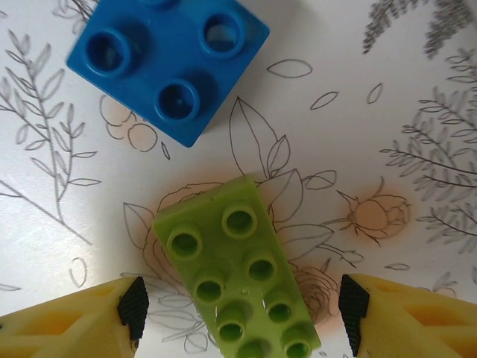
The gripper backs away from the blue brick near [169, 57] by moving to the right.
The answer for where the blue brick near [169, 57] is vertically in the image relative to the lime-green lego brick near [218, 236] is up.
